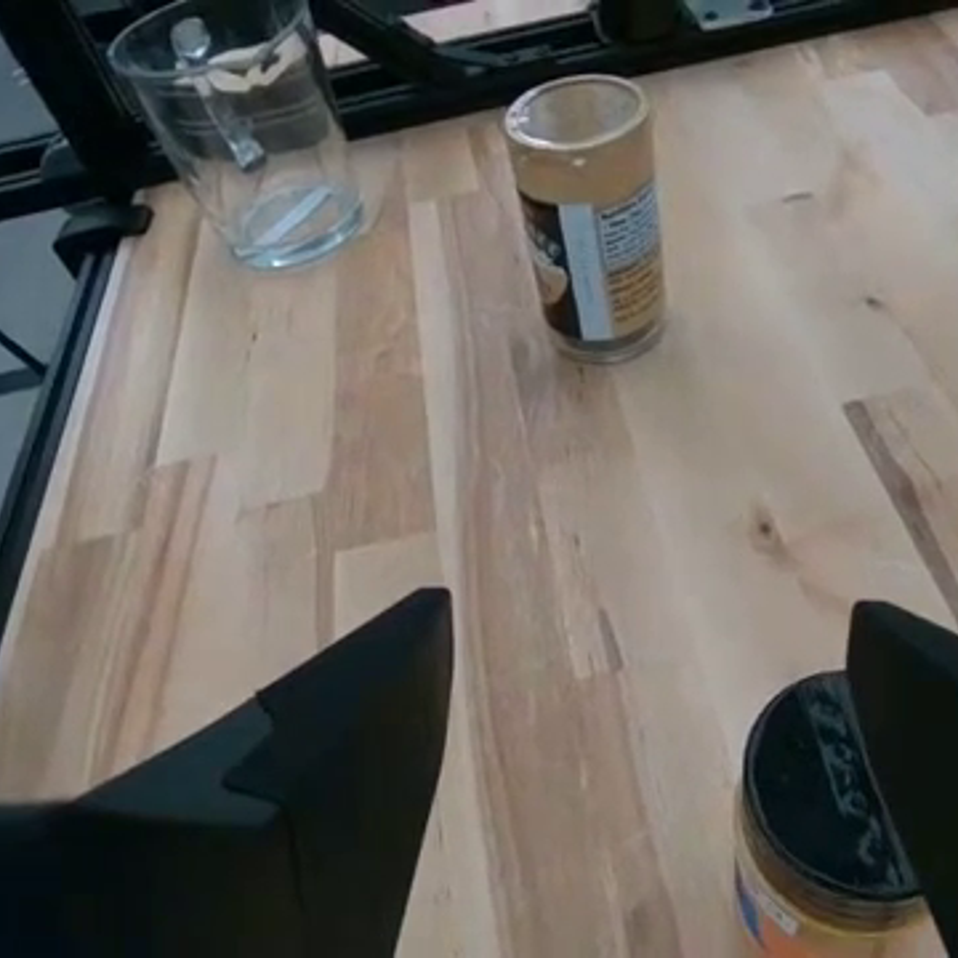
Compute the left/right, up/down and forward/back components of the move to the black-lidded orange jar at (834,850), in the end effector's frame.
right 4cm, down 6cm and forward 3cm
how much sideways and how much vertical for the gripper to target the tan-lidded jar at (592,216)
left 0cm and up 4cm
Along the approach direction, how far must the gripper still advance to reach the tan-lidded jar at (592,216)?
27cm
